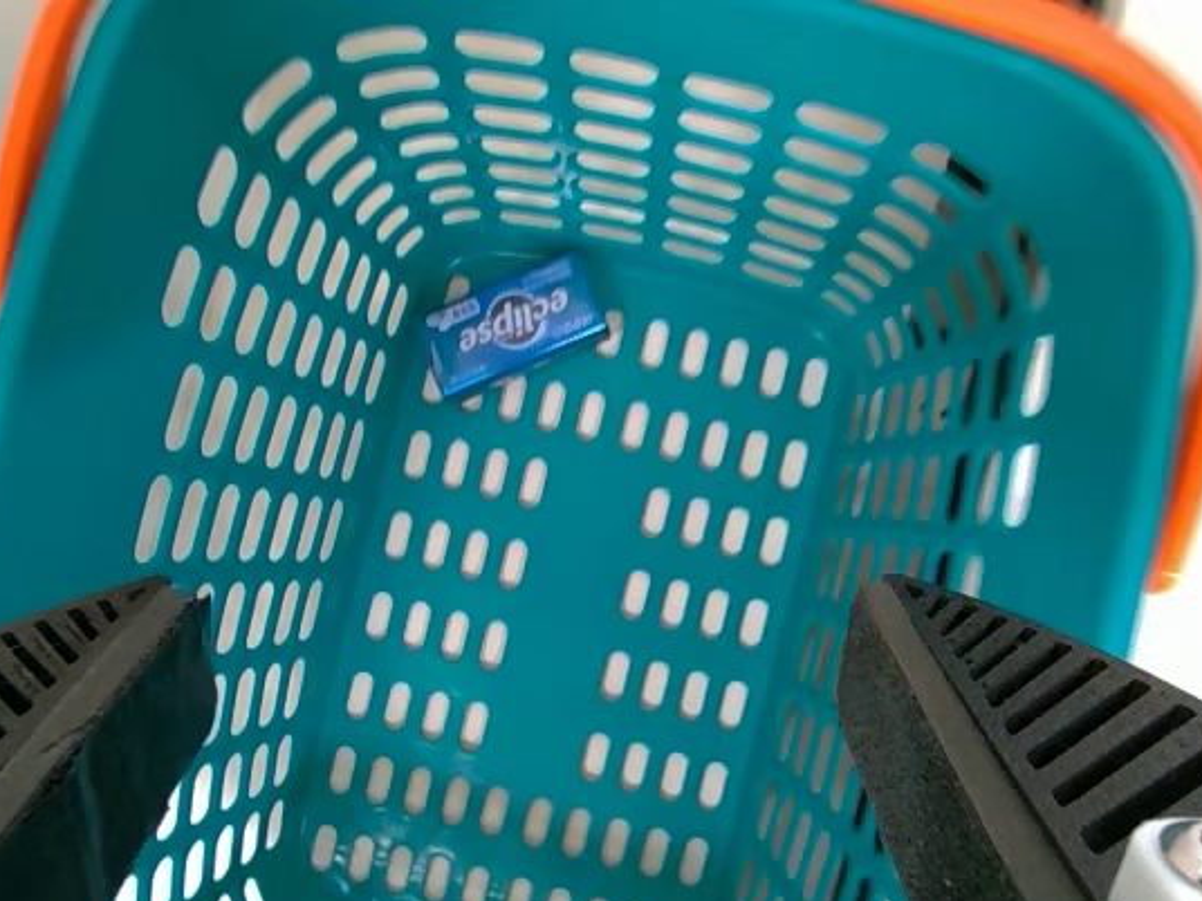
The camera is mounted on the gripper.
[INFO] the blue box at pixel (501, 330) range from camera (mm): 373
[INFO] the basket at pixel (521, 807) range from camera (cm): 39.6
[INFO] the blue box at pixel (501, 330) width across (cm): 3.8
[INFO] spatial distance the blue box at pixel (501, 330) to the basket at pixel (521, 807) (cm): 21.2
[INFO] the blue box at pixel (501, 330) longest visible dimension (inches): 2.9
